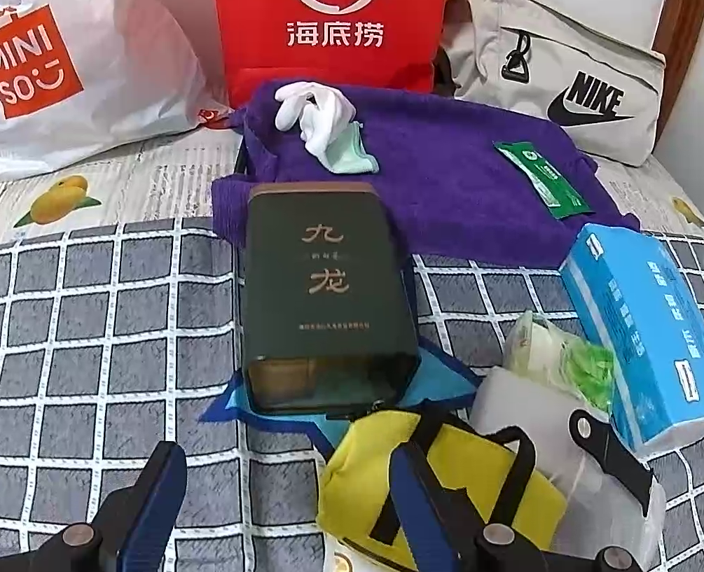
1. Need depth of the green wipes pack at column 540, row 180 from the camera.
approx. 39.0 cm
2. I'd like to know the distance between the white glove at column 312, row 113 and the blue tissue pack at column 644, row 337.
approx. 30.9 cm
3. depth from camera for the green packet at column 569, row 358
approx. 24.3 cm
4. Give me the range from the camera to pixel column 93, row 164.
approx. 35.4 cm
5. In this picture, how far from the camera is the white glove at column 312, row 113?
approx. 35.7 cm
